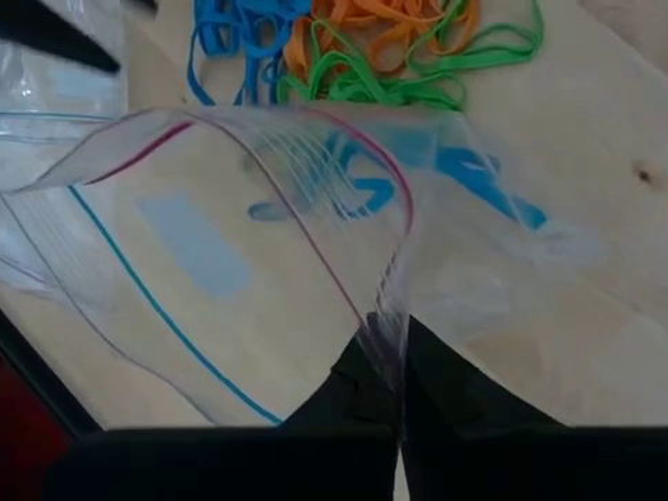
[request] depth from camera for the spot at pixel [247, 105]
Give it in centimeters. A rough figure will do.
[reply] Estimated at 30 centimeters.
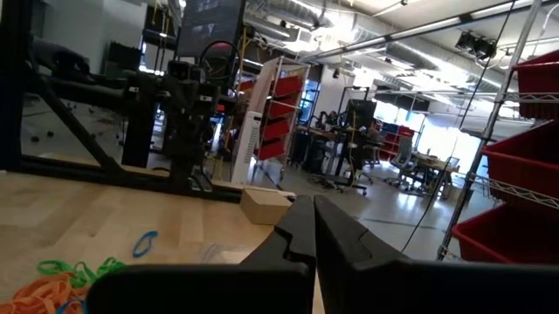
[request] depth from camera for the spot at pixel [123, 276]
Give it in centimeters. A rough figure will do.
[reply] Estimated at 4 centimeters.
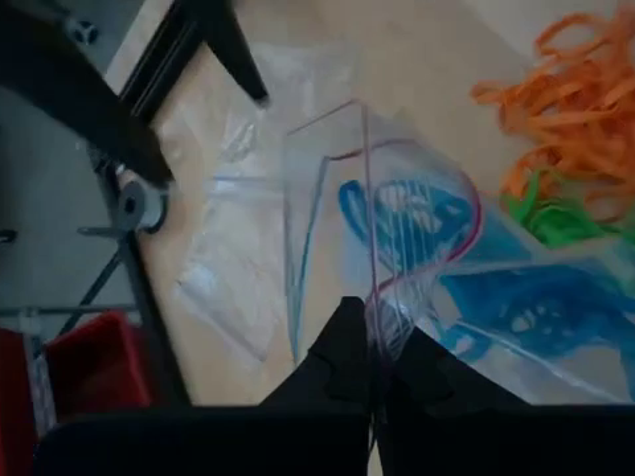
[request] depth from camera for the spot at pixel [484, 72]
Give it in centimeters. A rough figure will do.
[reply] Estimated at 32 centimeters.
